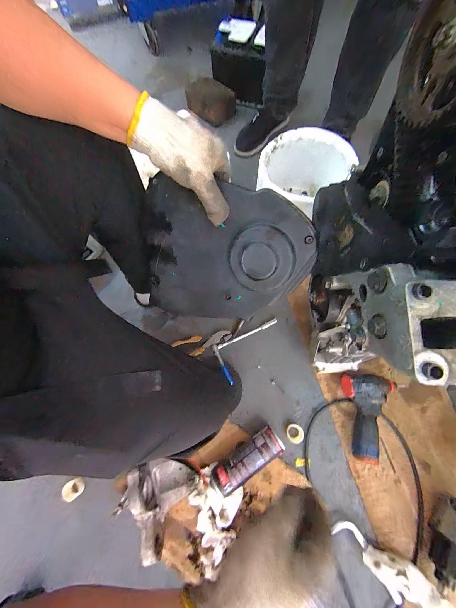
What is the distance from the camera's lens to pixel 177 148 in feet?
0.87

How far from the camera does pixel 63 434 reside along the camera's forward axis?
0.31 m

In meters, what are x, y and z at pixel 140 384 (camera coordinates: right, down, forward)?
(-0.139, 0.129, 0.355)

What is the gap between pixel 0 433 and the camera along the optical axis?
27.2cm

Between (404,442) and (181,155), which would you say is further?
(404,442)

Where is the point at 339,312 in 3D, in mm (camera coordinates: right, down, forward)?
(215, 17, 430)

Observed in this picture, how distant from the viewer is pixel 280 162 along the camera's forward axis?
0.69 m

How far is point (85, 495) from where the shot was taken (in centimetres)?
59.5

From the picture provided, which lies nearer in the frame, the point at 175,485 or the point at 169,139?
the point at 169,139

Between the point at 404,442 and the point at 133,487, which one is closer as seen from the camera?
the point at 133,487

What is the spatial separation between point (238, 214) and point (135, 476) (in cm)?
58.2

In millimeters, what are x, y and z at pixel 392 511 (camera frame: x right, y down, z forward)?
(386, 485, 521)

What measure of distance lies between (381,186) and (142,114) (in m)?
0.29

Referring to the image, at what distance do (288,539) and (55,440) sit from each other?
0.31 meters

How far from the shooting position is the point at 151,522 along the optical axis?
0.51 metres

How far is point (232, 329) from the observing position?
2.161ft

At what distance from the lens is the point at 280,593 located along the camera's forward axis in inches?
7.99

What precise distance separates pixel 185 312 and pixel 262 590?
333 millimetres

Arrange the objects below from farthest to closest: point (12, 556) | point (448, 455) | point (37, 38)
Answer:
point (448, 455)
point (12, 556)
point (37, 38)

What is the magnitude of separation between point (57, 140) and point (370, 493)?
91.1 cm

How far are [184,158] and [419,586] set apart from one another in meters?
0.90

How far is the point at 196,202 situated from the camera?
31.6cm

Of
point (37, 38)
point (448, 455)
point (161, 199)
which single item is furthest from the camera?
point (448, 455)
